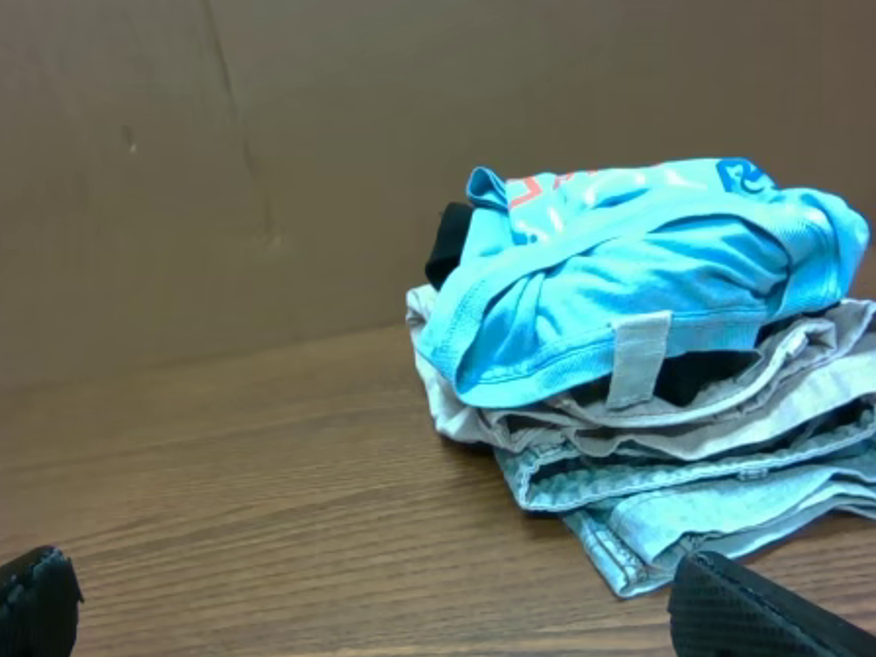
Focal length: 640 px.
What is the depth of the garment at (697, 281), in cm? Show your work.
Actual span ≈ 20.0 cm
Opposite edges: (441, 293), (850, 275)
Apparent span = √((850 − 441)² + (293 − 275)²) = 409 px
Distance from the camera = focal length × actual span ÷ apparent span = 640 × 20.0 ÷ 409 = 31.3 cm
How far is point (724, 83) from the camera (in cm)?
52.8
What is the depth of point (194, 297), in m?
0.629
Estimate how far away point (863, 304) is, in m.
0.316
